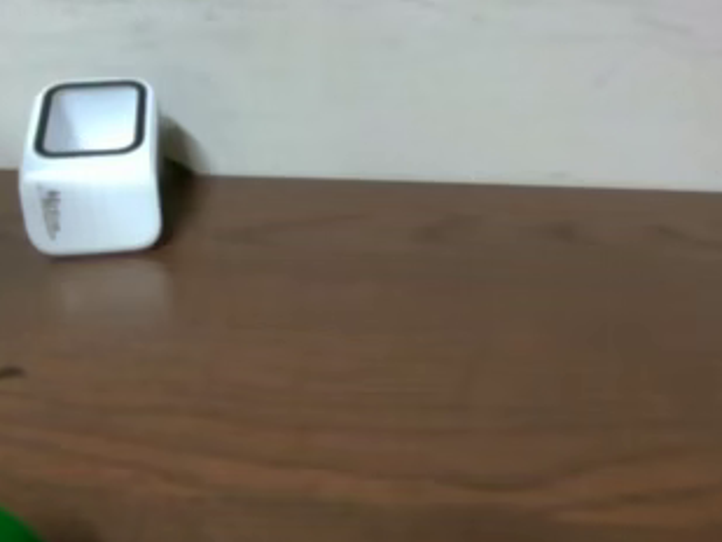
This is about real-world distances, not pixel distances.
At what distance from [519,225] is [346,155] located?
0.152 m

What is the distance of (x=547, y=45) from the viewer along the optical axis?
551mm

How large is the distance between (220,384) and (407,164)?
0.284 meters

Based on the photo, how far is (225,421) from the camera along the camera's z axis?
0.363 metres

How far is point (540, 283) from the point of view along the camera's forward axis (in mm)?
472

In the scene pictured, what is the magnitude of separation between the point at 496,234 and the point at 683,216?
0.143 m

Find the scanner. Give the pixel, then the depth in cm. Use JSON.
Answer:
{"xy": [99, 167], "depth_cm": 48.2}

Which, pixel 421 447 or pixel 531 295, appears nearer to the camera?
pixel 421 447

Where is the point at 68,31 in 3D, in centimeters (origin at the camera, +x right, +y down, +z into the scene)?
(-22.3, -18.3, 57.9)

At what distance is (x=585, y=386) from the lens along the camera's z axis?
384 mm

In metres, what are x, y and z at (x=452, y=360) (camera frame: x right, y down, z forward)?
(0.048, 0.048, 0.404)

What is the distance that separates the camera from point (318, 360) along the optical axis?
405 millimetres

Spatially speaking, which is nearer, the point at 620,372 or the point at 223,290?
the point at 620,372

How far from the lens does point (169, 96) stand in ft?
1.962

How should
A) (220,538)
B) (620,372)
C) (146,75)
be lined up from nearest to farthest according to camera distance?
(220,538) < (620,372) < (146,75)

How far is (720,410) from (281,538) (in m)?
0.222

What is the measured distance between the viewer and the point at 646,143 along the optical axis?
1.902 ft

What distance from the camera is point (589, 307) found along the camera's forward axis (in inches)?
17.71
